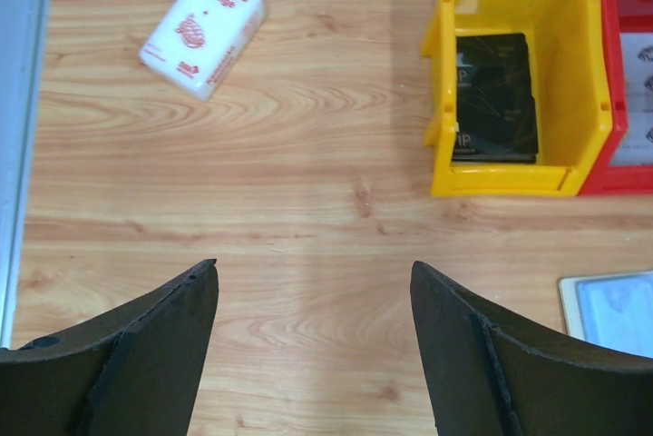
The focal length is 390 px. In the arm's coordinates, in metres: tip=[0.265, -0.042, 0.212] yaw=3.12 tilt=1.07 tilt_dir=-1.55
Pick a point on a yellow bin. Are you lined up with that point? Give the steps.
Yellow bin: at (557, 23)
Going straight down, the gripper lands at: (327, 281)
Offset right in the image ≈ 0.194 m
Offset up in the image ≈ 0.217 m
Image right, in the arm's axes = (cos(yaw), sin(yaw)) = (cos(3.12), sin(3.12)) = (-1.000, 0.022)
Image up, in the arm's axes = (-sin(yaw), cos(yaw)) = (-0.022, -1.000)
Move = offset right × image right + offset up × image up = 0.194 × (-1.000, 0.022) + 0.217 × (-0.022, -1.000) = (-0.199, -0.213) m
Target = tip + move = (0.265, -0.042) + (-0.199, -0.213) = (0.066, -0.255) m
Distance to move = √((-0.199)² + (-0.213)²) = 0.291 m
Lined up (within 0.02 m)? 0.291 ≥ 0.02, so no
